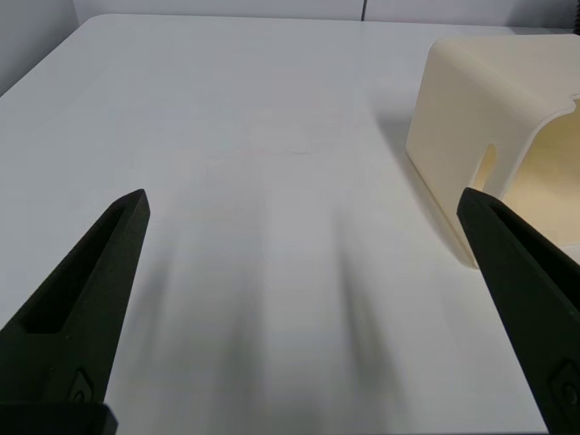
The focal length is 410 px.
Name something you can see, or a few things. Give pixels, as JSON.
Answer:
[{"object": "cream box", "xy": [540, 132]}]

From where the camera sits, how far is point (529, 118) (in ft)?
0.607

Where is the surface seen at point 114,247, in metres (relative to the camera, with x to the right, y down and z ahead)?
(-0.040, 0.007, 0.093)

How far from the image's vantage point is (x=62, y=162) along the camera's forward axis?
298mm

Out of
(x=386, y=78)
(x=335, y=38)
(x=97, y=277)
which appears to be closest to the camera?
(x=97, y=277)

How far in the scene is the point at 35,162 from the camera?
298 mm

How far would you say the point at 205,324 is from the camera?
0.200 meters

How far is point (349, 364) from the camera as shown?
0.189 metres

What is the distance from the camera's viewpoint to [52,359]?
2.62 inches

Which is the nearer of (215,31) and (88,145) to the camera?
(88,145)

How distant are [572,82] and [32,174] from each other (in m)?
0.335

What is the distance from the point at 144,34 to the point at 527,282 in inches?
21.10

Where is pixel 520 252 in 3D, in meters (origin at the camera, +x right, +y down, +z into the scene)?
(0.052, 0.008, 0.093)

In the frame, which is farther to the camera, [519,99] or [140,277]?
[140,277]

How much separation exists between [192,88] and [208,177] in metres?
0.149

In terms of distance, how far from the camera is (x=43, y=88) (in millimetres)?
390

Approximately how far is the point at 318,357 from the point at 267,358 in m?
0.023

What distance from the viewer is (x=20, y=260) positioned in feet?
0.742
